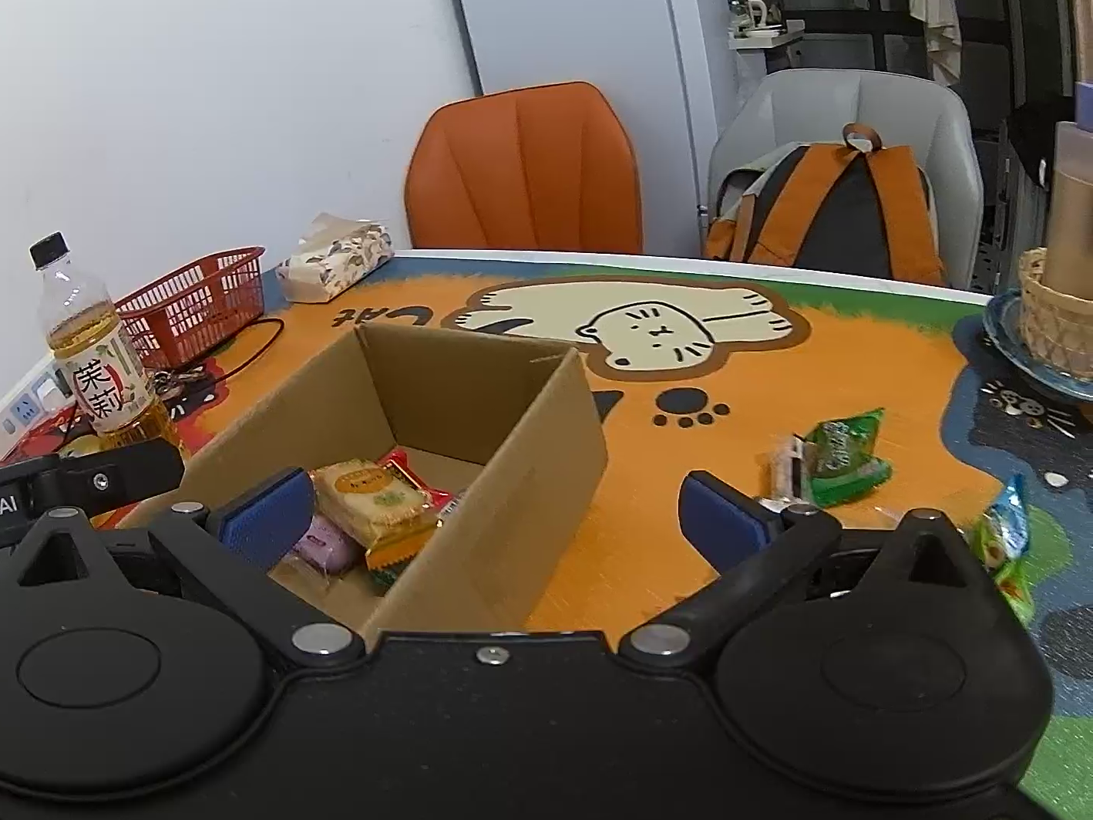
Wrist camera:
For an observer way out past the tissue pack at pixel column 334, row 257 and the rice-cracker pack at pixel column 376, row 497, facing the camera, which would be the background object, the rice-cracker pack at pixel column 376, row 497 or the tissue pack at pixel column 334, row 257? Answer: the rice-cracker pack
If I flick the red basket at pixel column 198, row 307 sideways toward whichever left-or-right border of the image is farthest, does it go left or right? Answer: right
